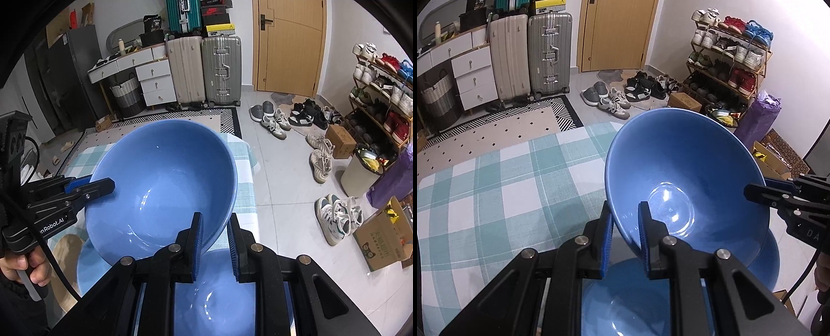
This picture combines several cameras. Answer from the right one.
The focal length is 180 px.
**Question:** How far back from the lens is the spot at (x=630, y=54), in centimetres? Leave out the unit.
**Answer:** 228

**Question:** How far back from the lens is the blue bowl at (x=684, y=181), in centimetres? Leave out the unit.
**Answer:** 22

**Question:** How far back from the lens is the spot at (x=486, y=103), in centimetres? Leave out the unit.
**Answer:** 132

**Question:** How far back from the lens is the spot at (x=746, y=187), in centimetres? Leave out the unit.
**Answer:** 16

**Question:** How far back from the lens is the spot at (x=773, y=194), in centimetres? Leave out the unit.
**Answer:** 13

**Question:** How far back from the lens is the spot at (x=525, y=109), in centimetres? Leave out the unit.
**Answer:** 152

